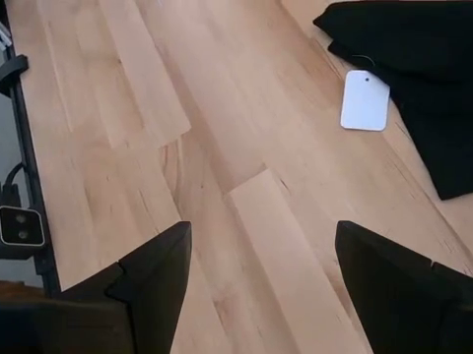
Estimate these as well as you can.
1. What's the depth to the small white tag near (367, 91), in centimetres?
27
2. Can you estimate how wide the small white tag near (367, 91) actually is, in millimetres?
36
